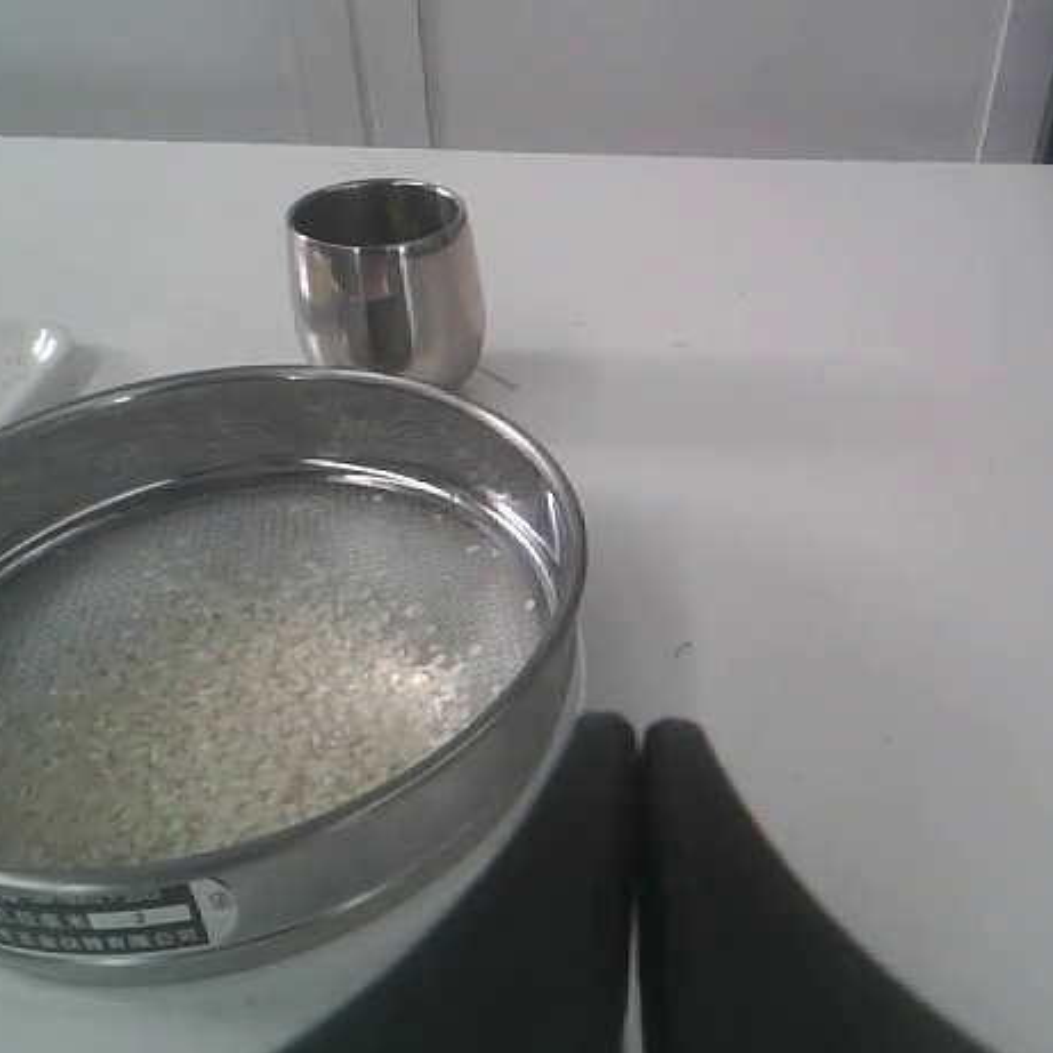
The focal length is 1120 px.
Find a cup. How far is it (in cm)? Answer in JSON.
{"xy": [380, 250], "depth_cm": 42.2}
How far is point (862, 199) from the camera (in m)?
0.675
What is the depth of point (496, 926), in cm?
7.7
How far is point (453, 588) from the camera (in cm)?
38.1
